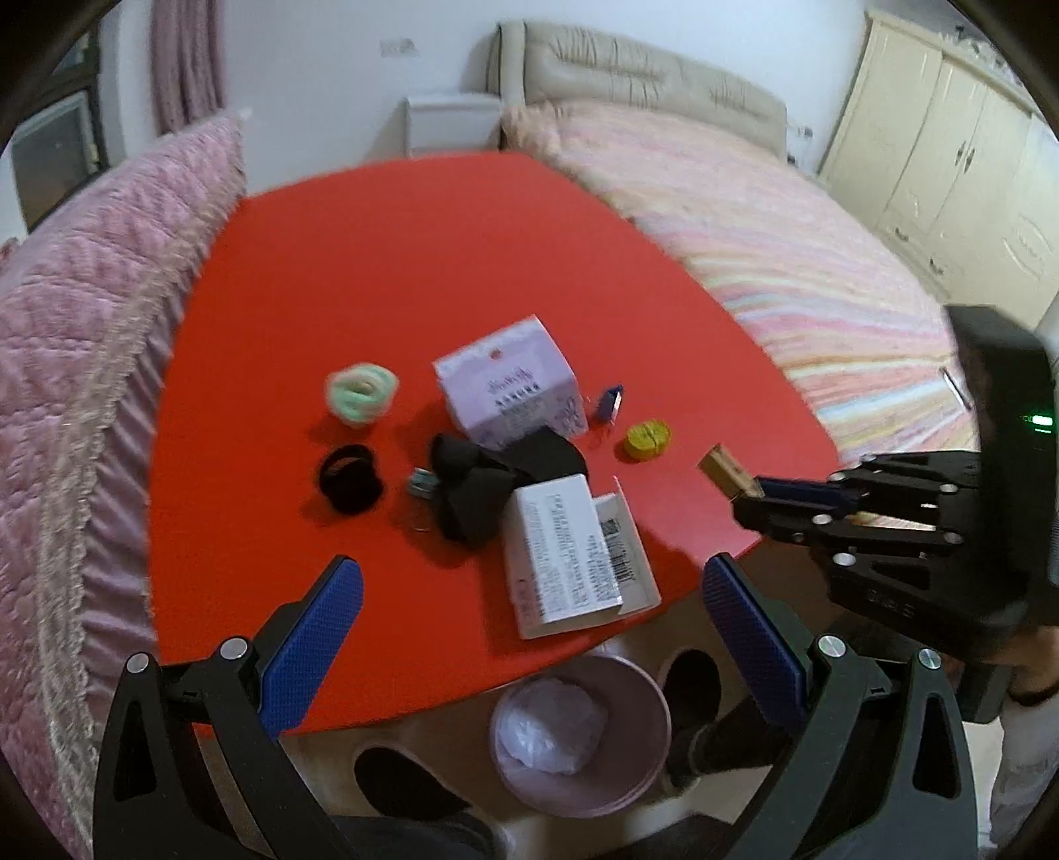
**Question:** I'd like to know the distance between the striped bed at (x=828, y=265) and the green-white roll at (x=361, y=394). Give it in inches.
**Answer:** About 41.3 inches

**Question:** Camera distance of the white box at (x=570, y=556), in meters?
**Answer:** About 0.171 meters

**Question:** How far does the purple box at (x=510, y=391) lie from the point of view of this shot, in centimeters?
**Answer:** About 20.9 centimeters

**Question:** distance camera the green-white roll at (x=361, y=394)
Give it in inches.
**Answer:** About 8.7 inches

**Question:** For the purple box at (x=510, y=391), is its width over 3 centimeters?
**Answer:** Yes

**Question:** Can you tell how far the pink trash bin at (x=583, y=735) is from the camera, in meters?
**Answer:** About 0.508 meters

